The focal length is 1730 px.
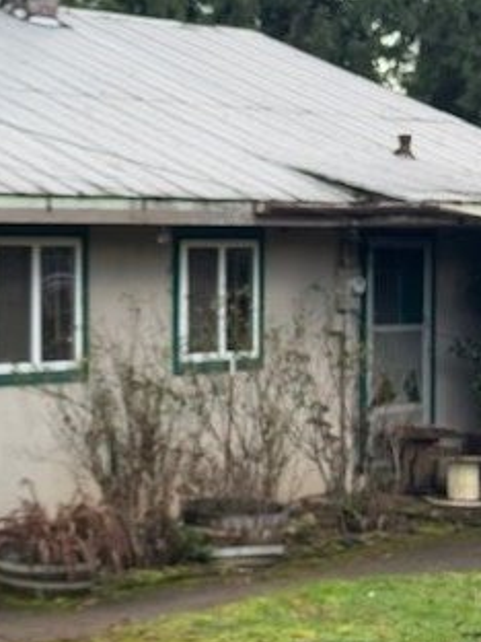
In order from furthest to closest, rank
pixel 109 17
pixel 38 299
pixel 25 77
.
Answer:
pixel 109 17 → pixel 25 77 → pixel 38 299

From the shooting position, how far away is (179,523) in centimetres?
1215

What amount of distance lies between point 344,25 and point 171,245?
24.1m

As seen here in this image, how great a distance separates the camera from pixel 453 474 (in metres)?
15.5

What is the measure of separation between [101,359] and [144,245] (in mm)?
1073

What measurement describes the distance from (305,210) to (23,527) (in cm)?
411

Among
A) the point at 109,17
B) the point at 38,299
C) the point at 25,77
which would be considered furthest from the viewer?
the point at 109,17

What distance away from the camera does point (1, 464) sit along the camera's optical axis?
41.0 feet

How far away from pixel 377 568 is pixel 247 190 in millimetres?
3438

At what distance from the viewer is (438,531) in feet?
45.1

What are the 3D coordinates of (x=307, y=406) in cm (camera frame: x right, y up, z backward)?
(53, -67, -1372)

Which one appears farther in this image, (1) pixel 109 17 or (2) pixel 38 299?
(1) pixel 109 17

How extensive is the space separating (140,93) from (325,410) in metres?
4.38

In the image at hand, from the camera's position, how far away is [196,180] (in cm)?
1367

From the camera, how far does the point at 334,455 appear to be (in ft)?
46.3

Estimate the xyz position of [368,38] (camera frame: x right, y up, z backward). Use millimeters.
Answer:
(2724, 5998, -36950)

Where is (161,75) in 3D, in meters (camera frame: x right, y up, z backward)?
(-0.82, 2.54, -17.91)

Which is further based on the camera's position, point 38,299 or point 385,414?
point 385,414

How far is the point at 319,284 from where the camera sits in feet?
50.4

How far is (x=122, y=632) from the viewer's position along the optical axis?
9.64 metres

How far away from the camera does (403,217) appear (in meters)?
14.8

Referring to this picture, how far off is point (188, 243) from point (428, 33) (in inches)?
919

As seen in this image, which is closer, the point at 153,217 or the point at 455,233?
the point at 153,217
